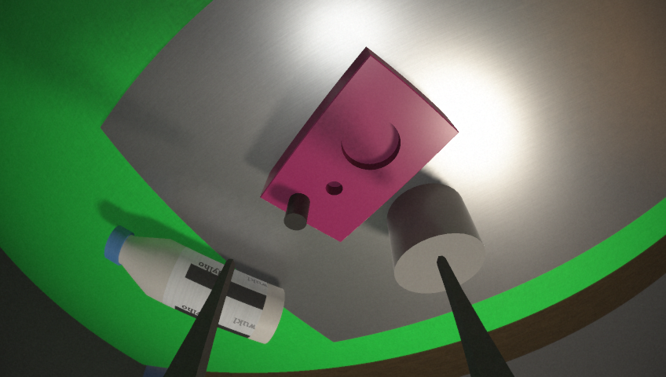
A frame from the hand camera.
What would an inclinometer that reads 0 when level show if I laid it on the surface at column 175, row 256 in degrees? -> around 86°
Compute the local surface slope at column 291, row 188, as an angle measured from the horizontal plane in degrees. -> around 0°
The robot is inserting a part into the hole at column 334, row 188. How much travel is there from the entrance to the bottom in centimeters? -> around 0.7cm
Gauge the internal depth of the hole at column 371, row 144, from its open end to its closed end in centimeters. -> around 0.5cm
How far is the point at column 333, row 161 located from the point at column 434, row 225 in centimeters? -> around 6.0cm
